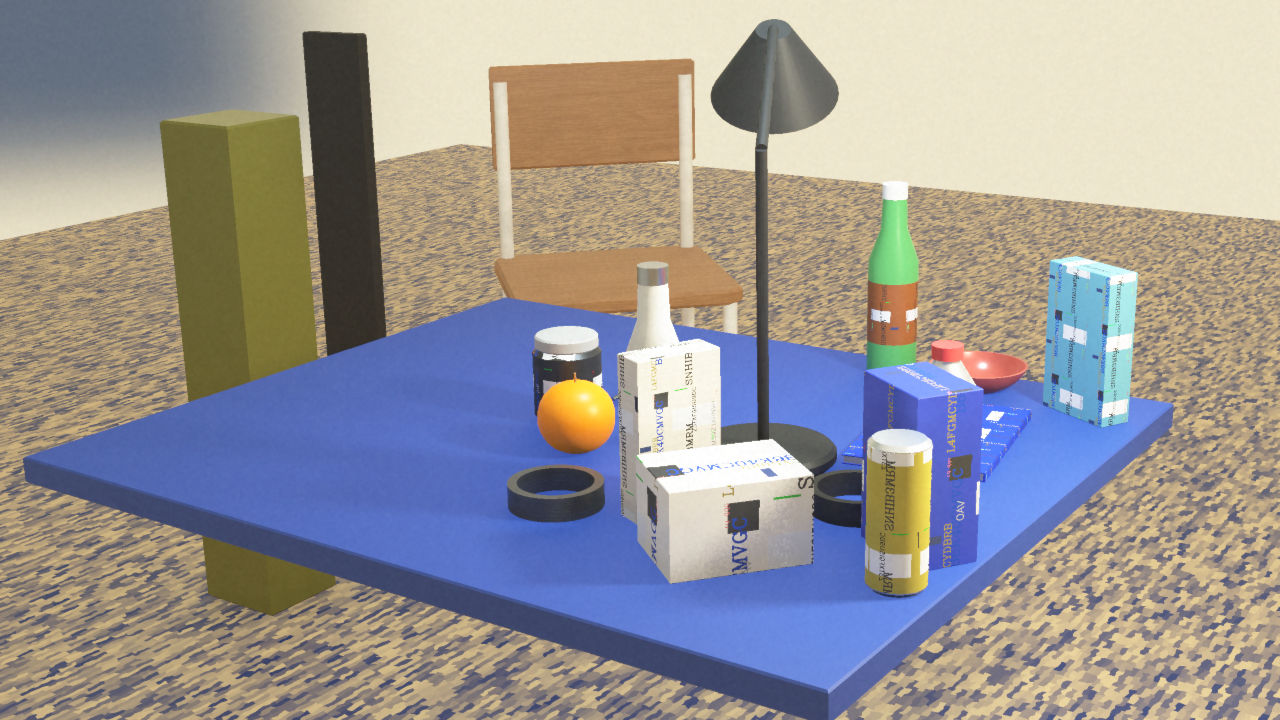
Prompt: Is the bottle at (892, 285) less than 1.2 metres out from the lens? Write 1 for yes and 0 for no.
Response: 0

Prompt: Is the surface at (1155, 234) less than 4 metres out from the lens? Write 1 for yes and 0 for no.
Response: 0

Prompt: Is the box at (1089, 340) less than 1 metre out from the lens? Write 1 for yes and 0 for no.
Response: 0

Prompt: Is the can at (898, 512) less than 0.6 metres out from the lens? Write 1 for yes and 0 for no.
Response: 0

